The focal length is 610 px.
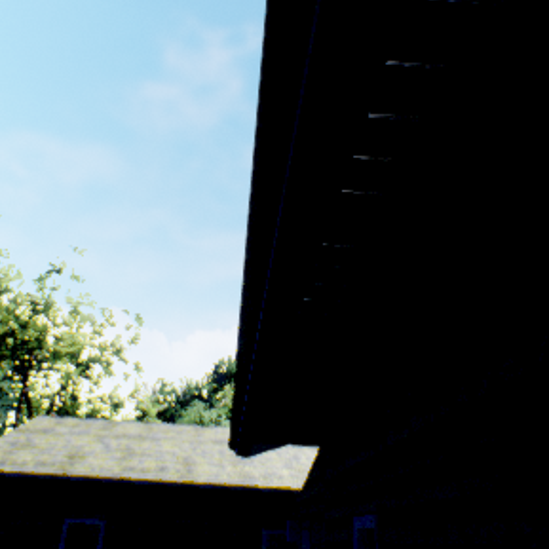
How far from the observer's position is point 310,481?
1009cm

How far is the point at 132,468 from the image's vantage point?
16.1m

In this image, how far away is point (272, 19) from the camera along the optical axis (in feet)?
4.82

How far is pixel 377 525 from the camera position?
559 cm

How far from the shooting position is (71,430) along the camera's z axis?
19863mm
